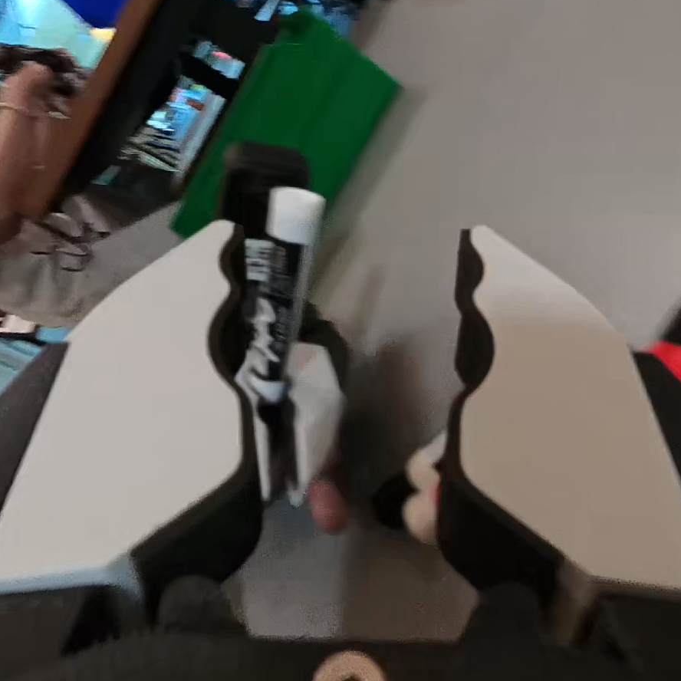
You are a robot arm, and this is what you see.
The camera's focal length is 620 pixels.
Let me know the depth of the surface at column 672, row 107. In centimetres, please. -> 22.1
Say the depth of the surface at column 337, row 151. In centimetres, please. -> 53.4
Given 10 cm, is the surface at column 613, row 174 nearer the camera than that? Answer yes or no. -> no
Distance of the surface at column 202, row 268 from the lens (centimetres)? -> 11.1
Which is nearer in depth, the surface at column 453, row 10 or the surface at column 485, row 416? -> surface at column 485, row 416
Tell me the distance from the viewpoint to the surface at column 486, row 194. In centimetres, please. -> 31.8
